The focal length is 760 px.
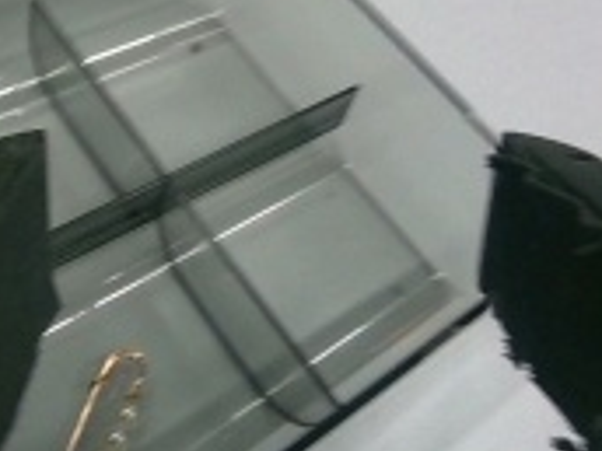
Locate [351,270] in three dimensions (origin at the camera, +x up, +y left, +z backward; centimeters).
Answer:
(-1.1, -1.2, -19.9)

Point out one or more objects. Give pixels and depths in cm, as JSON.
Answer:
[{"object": "pin", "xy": [96, 435], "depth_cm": 15.7}, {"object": "compartment box", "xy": [299, 176], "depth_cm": 20.8}]

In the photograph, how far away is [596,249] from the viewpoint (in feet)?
0.27

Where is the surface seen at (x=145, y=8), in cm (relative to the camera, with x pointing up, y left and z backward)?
(6.4, 4.6, -21.6)

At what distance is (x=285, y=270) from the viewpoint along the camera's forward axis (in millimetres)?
192

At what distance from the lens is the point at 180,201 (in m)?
0.17

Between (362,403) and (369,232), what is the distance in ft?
0.16

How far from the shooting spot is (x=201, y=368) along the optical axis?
17.2 cm

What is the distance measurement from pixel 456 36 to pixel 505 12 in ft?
0.09

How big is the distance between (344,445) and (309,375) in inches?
0.83

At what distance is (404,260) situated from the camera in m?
0.21

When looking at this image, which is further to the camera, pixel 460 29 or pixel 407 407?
pixel 460 29

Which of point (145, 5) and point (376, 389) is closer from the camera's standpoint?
point (376, 389)

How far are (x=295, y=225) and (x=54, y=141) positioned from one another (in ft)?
0.22

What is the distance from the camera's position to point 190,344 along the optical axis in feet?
0.57

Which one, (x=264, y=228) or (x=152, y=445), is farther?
(x=264, y=228)

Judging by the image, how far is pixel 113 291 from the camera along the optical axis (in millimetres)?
174

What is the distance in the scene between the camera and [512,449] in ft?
0.62
